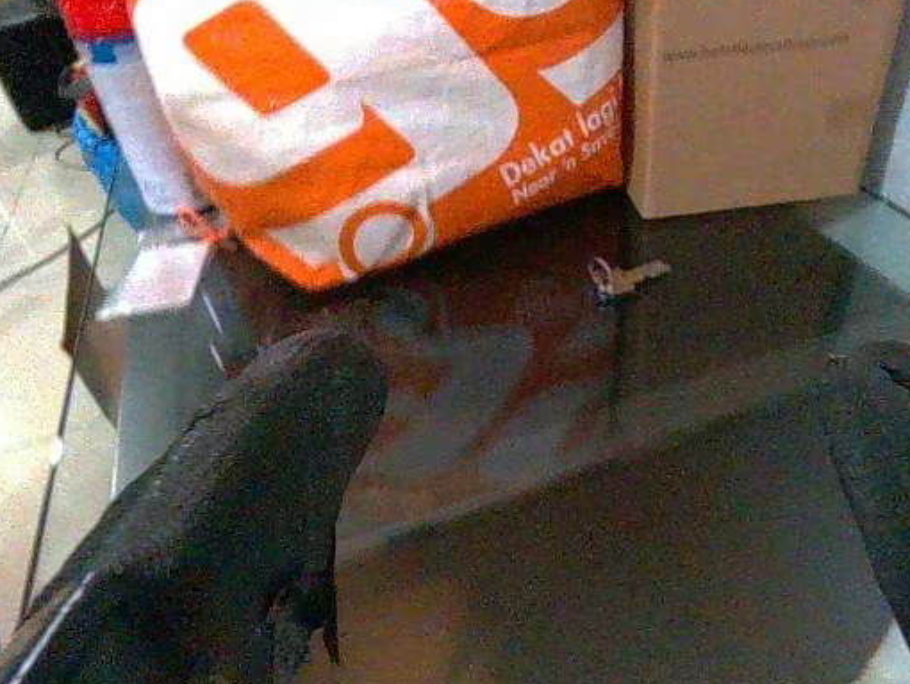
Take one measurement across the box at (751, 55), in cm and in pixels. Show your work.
Physical size: about 18.0 cm
Edge pixels: (632, 55), (891, 55)
Apparent size = 891 - 632 = 259 px
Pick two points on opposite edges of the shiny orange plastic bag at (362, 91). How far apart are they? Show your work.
Physical size: about 29.3 cm
Edge pixels: (156, 91), (621, 91)
Apparent size = 621 - 156 = 465 px
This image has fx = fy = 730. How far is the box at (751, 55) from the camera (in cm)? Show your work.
Distance = focal length * physical size / apparent size = 730 * 18.0 / 259 = 50.7 cm
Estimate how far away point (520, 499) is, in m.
0.357
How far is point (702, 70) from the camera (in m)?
0.481
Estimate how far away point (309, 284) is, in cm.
48.3
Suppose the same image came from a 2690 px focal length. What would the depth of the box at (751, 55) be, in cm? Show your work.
Distance = focal length * physical size / apparent size = 2690 * 18.0 / 259 = 186.9 cm
